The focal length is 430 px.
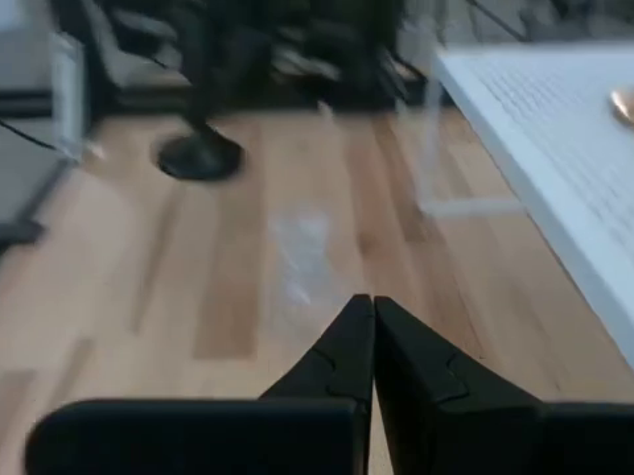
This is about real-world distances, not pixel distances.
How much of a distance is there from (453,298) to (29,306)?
34.5 cm

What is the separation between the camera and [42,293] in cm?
36.4

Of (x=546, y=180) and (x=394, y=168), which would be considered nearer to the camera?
(x=546, y=180)

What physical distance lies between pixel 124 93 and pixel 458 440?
27.33 inches

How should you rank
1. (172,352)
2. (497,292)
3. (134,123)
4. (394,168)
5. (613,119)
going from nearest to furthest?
(613,119) < (172,352) < (497,292) < (394,168) < (134,123)

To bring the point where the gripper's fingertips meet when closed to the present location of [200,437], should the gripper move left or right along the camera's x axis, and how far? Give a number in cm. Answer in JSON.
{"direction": "left", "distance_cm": 2.4}

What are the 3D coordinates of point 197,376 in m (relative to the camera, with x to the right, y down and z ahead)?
(-0.083, 0.097, 0.301)

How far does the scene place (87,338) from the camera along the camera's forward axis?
0.329m

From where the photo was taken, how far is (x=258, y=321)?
0.337 m

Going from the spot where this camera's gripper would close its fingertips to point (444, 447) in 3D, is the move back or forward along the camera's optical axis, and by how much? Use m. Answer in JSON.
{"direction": "back", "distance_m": 0.053}

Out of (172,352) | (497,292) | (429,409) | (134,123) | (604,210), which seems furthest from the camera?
(134,123)

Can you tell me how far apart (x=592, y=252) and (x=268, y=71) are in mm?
258

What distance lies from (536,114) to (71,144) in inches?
20.40

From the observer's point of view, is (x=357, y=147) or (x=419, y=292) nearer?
(x=419, y=292)

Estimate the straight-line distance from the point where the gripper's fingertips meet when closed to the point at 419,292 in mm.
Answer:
258

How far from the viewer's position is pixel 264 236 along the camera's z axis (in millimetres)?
413

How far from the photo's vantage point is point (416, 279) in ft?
1.200

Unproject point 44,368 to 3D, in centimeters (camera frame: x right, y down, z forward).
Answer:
(-19.3, 9.3, 31.0)

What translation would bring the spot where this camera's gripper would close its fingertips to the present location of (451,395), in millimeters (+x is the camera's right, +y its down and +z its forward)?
(3, 2, -50)

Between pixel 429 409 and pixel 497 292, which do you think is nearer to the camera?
pixel 429 409

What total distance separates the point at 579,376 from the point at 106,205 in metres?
0.457

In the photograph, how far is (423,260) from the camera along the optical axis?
1.255 feet

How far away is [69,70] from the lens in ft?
1.781

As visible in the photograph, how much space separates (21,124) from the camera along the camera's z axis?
60.2 cm

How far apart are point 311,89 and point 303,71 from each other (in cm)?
3.7

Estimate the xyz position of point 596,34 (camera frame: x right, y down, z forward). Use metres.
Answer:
(2.269, -1.646, 3.381)

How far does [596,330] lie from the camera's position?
320mm
